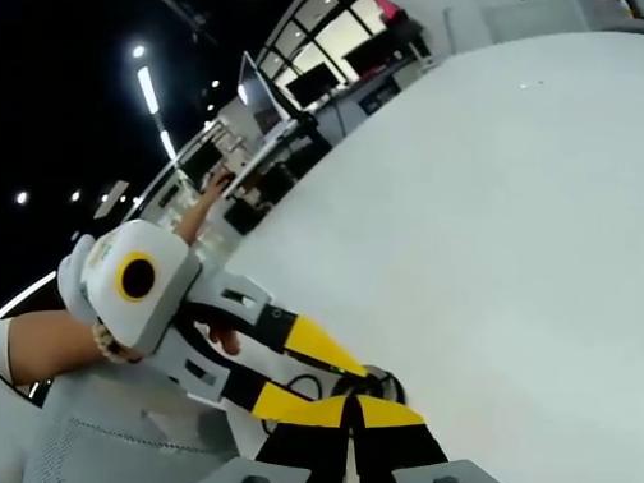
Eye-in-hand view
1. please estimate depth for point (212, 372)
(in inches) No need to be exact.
About 5 in
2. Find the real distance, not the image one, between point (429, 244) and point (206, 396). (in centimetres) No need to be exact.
About 19 cm
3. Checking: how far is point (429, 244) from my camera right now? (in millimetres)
About 202 mm
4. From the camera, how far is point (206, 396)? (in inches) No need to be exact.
About 5 in
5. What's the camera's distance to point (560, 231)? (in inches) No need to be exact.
About 5 in
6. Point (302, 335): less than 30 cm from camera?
Yes
